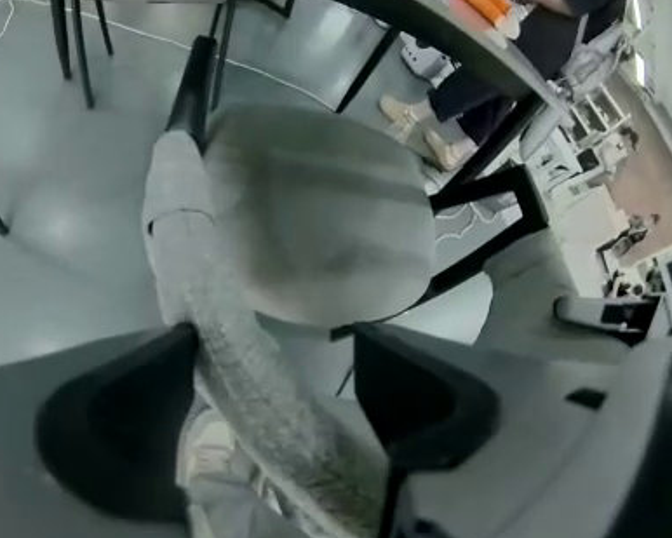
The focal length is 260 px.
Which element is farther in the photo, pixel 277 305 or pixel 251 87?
pixel 251 87

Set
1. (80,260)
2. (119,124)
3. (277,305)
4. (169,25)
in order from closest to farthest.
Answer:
(277,305)
(80,260)
(119,124)
(169,25)

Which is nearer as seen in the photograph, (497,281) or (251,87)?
(497,281)

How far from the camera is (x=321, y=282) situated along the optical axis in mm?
352

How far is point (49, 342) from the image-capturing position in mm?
437

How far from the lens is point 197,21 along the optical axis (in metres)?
0.816

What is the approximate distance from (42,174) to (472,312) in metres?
1.774

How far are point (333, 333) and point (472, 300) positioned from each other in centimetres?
80.7

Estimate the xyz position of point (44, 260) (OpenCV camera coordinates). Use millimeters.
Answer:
(-747, 34, 444)

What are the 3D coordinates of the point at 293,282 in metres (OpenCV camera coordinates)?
(-0.052, 0.018, 0.332)

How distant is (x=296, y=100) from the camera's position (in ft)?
3.415

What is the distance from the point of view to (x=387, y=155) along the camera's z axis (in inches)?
18.54

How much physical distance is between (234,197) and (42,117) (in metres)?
0.903

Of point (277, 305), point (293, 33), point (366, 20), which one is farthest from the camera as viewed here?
point (366, 20)

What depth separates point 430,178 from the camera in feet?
4.472

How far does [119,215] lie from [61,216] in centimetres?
17.2

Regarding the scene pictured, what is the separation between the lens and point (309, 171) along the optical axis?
0.371 meters

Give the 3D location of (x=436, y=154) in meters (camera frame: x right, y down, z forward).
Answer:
(0.610, -0.638, 1.436)

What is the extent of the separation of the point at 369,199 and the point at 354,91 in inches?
29.65

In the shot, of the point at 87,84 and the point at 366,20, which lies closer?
the point at 87,84

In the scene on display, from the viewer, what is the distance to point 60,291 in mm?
464

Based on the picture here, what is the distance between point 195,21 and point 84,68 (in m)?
0.772

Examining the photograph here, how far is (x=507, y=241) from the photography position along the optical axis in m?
0.402
